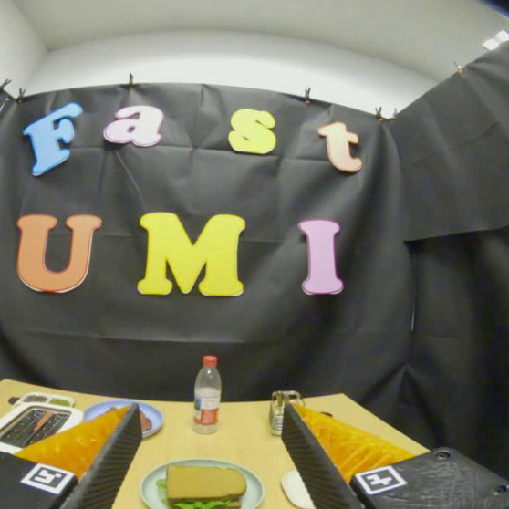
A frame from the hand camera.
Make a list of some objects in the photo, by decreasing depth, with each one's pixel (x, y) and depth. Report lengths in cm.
- orange letter: [338, 139]; 108.7 cm
- pink letter: [322, 278]; 105.7 cm
- yellow letter: [251, 133]; 104.5 cm
- yellow letter: [215, 248]; 101.8 cm
- pink letter: [140, 125]; 97.3 cm
- blue letter: [45, 133]; 88.4 cm
- orange letter: [35, 229]; 88.4 cm
- metal can: [278, 399]; 65.9 cm
- plastic bottle: [208, 382]; 63.8 cm

